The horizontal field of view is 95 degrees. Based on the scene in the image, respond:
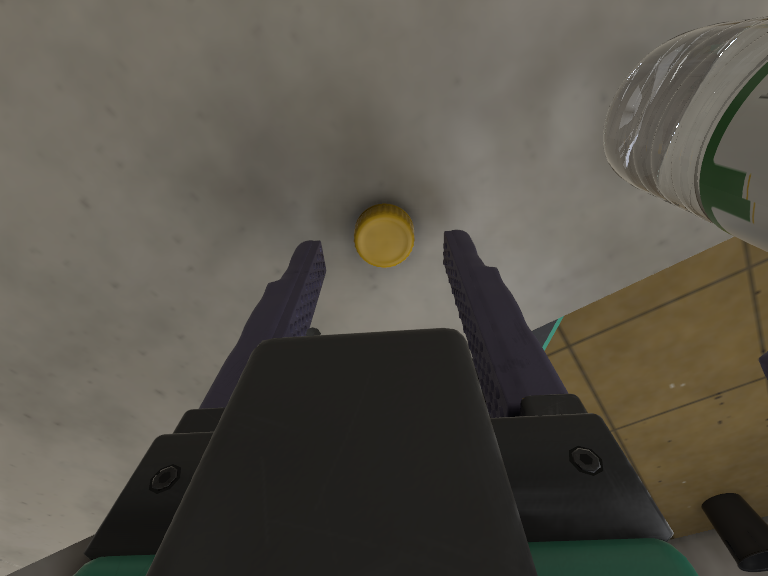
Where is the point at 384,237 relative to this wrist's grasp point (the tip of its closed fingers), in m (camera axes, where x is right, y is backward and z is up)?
(0.001, -0.007, 0.008)

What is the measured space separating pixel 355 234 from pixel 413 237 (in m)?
0.029

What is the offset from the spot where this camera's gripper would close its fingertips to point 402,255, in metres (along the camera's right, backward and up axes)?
(0.010, -0.012, -0.001)

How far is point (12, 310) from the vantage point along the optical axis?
216mm

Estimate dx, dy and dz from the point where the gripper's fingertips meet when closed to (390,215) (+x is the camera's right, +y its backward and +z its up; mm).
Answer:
(3, -1, 17)

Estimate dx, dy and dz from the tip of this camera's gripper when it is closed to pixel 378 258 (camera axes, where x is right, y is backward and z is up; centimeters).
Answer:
(-0.2, -1.3, -0.2)

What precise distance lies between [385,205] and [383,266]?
0.102ft

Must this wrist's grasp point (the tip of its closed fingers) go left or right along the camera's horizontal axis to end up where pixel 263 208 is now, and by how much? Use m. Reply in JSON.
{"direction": "left", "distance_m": 0.062}

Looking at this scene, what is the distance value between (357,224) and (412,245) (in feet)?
0.098

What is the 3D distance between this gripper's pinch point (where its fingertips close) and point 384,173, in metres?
0.038

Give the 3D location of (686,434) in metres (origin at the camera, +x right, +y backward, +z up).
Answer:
(1.383, -1.607, -0.670)

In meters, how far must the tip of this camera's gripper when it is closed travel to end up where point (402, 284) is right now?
0.041

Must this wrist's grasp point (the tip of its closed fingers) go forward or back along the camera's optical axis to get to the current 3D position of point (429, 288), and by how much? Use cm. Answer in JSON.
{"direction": "forward", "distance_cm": 3.7}

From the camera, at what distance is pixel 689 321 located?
1270 mm

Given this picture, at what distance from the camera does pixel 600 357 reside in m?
1.364

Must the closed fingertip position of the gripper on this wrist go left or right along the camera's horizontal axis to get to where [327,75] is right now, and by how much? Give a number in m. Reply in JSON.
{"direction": "left", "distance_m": 0.024}

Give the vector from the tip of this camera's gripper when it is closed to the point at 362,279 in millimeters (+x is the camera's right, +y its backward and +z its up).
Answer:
(-12, -35, -13)

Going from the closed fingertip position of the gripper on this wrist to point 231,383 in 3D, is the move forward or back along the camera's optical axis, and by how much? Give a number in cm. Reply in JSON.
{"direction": "back", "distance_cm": 7.9}

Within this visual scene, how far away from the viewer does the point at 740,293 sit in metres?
1.205

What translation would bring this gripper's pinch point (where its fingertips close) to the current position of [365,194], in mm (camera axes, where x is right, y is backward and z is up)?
(-9, -9, 29)
